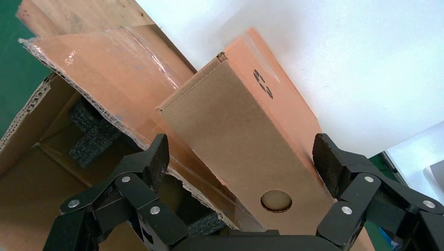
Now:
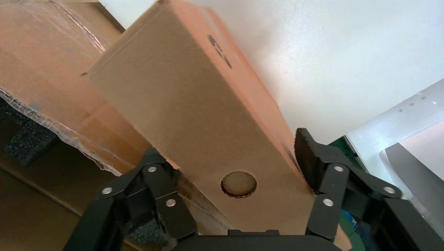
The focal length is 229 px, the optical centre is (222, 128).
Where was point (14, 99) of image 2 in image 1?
[105, 111]
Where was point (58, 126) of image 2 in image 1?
[135, 134]
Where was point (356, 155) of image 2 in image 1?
[395, 170]
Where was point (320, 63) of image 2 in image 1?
[362, 77]
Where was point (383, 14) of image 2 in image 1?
[431, 27]
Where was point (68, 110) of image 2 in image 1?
[141, 120]
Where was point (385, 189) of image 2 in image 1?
on the gripper
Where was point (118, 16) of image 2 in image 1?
[171, 36]
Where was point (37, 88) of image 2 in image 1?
[119, 101]
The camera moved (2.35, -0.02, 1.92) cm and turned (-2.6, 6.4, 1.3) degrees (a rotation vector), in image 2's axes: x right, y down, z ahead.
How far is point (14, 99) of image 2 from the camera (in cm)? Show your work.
Same point in image 1: (105, 111)
Lens distortion: small
With the camera's turn undone = (105, 111) rotated by (2.6, -6.4, -1.3) degrees = (70, 102)
Parallax in x = 70 - 14 = 56 px
Pixels from centre = 70 - 222 = -152 px
Depth = (focal length * move right - pixels from centre * move ahead) / parallax = (229 * 2.35 - (-152) * 1.92) / 56 = (538.15 - (-291.84)) / 56 = 829.99 / 56 = 14.8 cm
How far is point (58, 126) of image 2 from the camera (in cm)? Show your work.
Same point in image 1: (135, 134)
Lens distortion: small
With the camera's turn undone = (135, 134) rotated by (2.6, -6.4, -1.3) degrees = (104, 126)
Parallax in x = 104 - 58 = 46 px
Pixels from centre = 104 - 222 = -118 px
Depth = (focal length * move right - pixels from centre * move ahead) / parallax = (229 * 2.35 - (-118) * 1.92) / 46 = (538.15 - (-226.56)) / 46 = 764.71 / 46 = 16.6 cm
